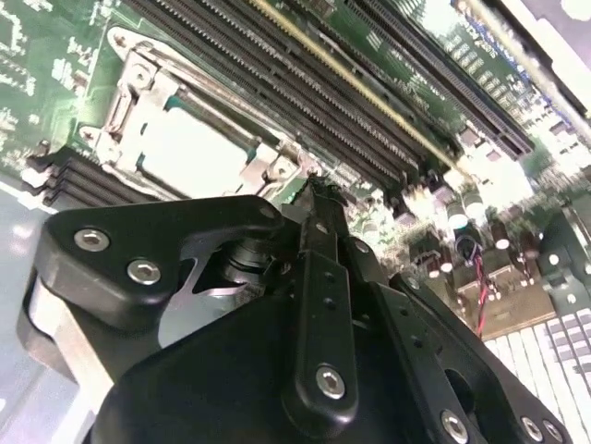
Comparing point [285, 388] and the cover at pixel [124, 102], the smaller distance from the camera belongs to point [285, 388].
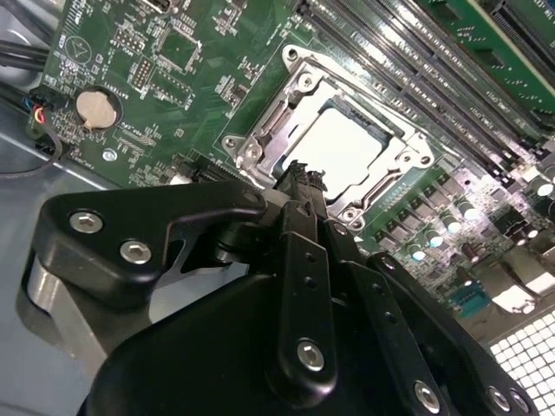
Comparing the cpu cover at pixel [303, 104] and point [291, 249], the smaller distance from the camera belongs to point [291, 249].
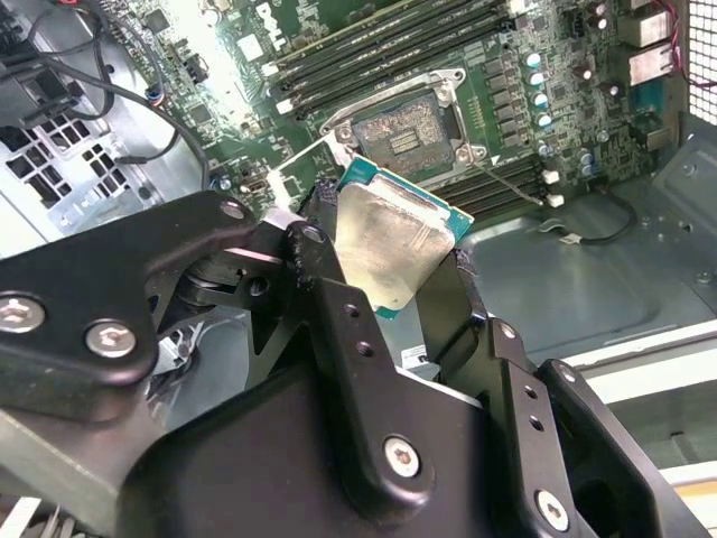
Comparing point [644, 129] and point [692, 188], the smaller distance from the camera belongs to point [692, 188].
